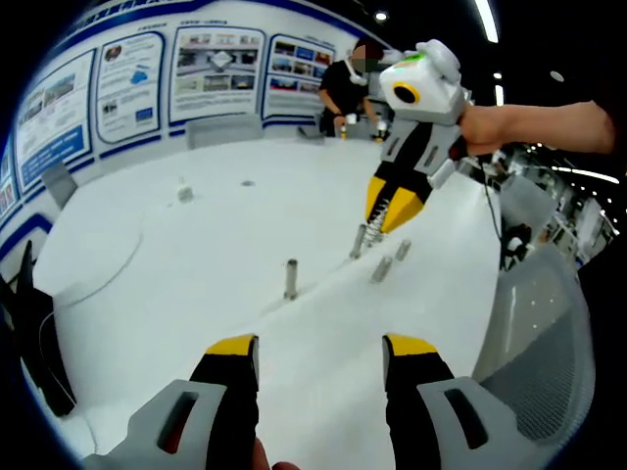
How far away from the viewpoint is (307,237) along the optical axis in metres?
0.35

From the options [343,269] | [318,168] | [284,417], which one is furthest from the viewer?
[318,168]

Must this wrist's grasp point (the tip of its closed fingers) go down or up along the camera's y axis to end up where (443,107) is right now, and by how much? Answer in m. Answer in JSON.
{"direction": "up", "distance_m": 0.172}

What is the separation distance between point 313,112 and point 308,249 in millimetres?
2592

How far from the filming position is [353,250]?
319mm

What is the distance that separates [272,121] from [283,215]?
2.18m

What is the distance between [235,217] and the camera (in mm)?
373

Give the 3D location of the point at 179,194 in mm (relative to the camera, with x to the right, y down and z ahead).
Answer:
(-294, -97, 367)

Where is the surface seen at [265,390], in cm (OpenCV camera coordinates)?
(-4.8, 14.1, 15.3)

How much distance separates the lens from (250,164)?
24.81 inches

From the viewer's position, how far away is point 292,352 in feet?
0.62

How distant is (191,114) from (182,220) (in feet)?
6.07

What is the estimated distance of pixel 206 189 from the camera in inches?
17.96

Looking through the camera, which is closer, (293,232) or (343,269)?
(343,269)

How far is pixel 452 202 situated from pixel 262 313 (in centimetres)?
74.2

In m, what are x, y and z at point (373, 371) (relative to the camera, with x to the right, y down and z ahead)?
(0.059, 0.138, 0.180)

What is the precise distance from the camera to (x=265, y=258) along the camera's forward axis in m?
0.30

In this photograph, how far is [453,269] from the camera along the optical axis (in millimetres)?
331

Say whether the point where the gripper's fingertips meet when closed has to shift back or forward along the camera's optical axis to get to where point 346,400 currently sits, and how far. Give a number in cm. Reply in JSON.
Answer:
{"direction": "forward", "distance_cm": 3.7}

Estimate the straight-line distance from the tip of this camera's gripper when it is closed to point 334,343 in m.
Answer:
0.10

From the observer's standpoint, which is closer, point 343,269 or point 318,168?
point 343,269

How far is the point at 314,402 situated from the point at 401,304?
0.565 feet

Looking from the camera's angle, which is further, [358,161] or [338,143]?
[338,143]

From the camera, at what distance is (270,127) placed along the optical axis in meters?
2.12

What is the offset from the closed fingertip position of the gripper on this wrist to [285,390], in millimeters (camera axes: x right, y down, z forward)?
(-33, 83, 41)

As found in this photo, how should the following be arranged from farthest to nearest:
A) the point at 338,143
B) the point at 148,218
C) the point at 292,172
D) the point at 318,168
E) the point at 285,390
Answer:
the point at 338,143, the point at 318,168, the point at 292,172, the point at 148,218, the point at 285,390

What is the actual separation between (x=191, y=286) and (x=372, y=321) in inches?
9.27
